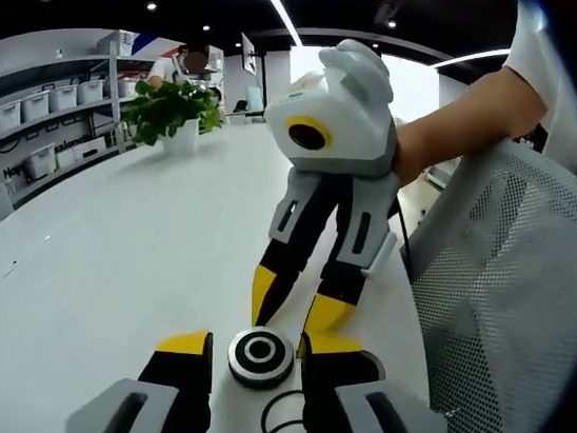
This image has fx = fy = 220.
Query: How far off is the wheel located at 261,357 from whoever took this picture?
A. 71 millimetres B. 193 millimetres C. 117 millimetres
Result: C.
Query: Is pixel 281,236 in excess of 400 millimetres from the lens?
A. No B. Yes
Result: A.
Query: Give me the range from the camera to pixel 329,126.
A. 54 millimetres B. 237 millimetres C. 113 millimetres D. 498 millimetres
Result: C.
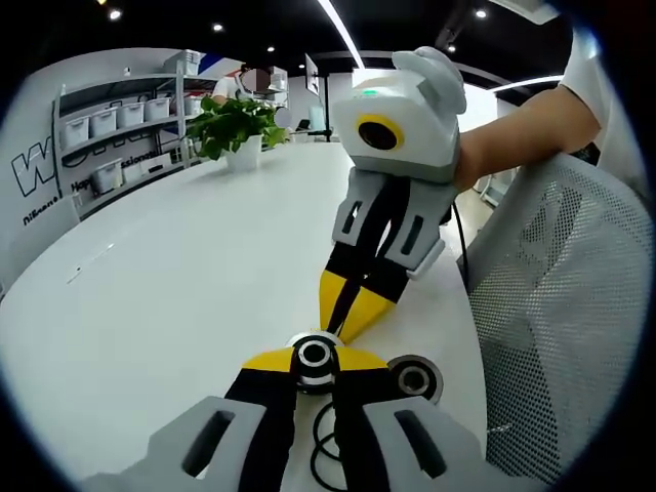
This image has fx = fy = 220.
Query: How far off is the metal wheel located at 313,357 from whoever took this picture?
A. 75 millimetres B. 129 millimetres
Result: B.
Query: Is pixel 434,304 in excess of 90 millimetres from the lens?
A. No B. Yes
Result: B.
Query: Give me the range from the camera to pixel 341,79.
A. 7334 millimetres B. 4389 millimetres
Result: B.
